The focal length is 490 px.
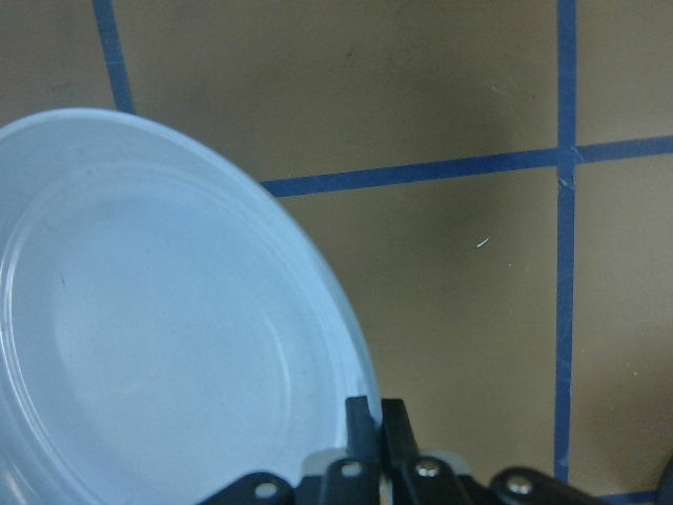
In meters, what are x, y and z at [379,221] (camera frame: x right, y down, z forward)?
(0.023, -0.018, 0.281)

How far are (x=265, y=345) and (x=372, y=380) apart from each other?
4.4 cm

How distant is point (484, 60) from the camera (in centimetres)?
25.8

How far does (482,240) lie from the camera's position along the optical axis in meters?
0.284

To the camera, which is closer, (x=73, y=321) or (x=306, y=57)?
(x=73, y=321)

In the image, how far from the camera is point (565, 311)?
0.969ft

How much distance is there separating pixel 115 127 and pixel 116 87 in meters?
0.110

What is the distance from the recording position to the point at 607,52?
0.257 meters

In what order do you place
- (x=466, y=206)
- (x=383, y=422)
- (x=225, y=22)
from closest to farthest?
(x=383, y=422) < (x=225, y=22) < (x=466, y=206)

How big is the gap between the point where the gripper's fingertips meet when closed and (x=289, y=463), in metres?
0.051

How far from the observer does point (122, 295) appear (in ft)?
0.637

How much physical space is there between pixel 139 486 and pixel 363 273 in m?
0.155

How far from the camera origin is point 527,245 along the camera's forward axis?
28.5cm

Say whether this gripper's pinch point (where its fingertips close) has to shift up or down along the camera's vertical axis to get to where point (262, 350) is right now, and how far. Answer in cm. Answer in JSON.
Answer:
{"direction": "up", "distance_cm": 2.1}

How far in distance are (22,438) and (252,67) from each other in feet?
0.675

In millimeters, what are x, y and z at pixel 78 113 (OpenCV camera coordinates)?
(-91, -49, 170)

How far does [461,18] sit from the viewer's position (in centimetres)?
25.3

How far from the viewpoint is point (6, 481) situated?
0.676 ft

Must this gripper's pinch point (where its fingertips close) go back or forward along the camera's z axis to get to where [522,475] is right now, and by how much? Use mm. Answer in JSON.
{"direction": "back", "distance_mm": 54}

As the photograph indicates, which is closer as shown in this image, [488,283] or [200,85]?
[200,85]

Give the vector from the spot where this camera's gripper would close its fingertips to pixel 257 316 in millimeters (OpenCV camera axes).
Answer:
(-42, -34, 19)

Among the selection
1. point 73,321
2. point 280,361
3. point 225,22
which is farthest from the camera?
point 225,22

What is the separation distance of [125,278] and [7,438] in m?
0.092

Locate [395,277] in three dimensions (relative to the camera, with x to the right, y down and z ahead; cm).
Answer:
(3.4, 1.5, 28.9)

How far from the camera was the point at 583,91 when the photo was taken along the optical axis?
0.262 meters

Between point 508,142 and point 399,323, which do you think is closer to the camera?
point 508,142
